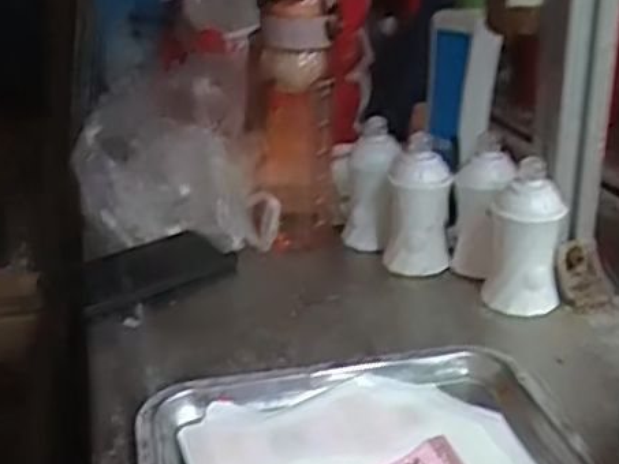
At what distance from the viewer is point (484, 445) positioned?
50.0cm

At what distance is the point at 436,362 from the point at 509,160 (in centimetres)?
21.5

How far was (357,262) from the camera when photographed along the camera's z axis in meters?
0.75

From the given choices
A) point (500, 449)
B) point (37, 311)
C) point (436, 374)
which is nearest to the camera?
point (500, 449)

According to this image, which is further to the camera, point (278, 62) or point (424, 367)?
point (278, 62)

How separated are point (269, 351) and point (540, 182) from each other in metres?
0.24

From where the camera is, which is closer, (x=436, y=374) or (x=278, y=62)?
(x=436, y=374)

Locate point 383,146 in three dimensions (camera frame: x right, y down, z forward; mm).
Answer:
(67, -77, 745)

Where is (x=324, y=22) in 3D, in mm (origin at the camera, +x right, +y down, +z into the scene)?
(13, -176, 694)

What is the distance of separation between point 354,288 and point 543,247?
15.8cm

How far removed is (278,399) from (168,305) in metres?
0.17

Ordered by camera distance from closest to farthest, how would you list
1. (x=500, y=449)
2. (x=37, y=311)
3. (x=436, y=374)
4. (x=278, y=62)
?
(x=500, y=449) < (x=436, y=374) < (x=278, y=62) < (x=37, y=311)

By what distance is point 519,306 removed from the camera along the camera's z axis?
2.153 ft

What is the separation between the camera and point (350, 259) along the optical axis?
2.486 feet

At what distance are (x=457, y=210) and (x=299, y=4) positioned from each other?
0.730 feet

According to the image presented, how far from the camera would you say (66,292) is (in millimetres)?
833

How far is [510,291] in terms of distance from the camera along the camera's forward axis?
0.66m

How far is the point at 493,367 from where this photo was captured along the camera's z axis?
55.0 centimetres

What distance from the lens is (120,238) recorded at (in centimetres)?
81.8

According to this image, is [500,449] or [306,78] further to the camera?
[306,78]

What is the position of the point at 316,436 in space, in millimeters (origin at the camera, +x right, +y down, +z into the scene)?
(4, 130, 517)

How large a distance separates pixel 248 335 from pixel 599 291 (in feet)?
0.96

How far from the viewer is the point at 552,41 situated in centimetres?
65.0
